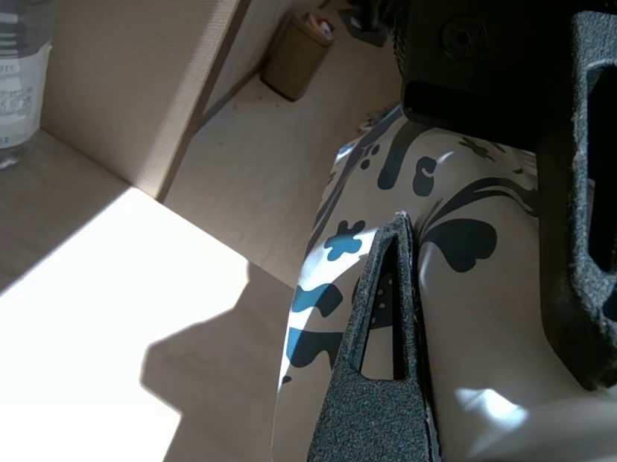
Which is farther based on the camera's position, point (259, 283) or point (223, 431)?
point (259, 283)

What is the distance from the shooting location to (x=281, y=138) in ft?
5.598

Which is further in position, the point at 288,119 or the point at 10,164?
the point at 288,119

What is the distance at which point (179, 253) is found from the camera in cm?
30.7

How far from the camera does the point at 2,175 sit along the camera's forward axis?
286 millimetres

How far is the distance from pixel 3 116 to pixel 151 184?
8.4cm

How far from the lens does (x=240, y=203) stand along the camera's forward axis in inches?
56.13

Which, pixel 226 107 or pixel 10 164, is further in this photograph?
pixel 226 107

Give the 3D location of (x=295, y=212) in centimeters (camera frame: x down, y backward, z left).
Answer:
(-5.5, -151.0, 3.4)

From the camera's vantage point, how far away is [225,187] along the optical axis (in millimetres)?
1444

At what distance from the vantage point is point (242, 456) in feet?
0.800

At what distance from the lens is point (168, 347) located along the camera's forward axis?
0.265 meters

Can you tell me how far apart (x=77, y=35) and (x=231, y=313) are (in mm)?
171

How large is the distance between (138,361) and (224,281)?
0.241ft

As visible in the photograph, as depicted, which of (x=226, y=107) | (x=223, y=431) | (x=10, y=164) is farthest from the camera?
(x=226, y=107)

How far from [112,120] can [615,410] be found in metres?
0.295

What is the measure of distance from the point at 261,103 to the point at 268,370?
5.256ft

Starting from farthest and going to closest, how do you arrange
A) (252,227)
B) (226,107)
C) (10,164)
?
(226,107) → (252,227) → (10,164)

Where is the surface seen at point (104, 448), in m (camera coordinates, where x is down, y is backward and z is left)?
(0.097, -0.221, 0.090)

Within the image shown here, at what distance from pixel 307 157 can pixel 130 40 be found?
1459 mm

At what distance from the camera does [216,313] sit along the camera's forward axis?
0.291 m

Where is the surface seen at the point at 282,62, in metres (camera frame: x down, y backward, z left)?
(-0.614, -1.799, 0.088)

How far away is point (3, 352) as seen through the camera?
0.752ft
